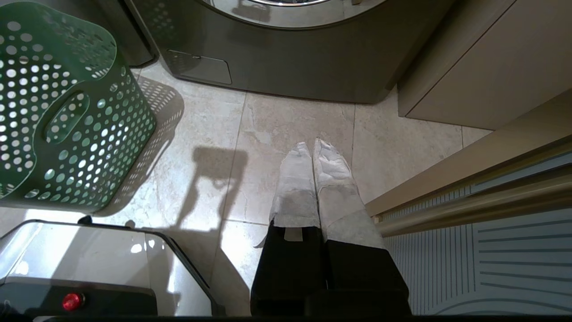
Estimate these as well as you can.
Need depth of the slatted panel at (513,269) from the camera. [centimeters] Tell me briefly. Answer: Maybe 28.0 cm.
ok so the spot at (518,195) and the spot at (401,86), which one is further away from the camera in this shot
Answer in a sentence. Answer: The spot at (401,86) is deeper.
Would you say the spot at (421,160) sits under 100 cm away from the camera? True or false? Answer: true
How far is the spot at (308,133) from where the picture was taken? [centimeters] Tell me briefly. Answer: Roughly 83.6 cm from the viewpoint.
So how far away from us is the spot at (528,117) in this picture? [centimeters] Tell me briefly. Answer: Approximately 25.6 cm.
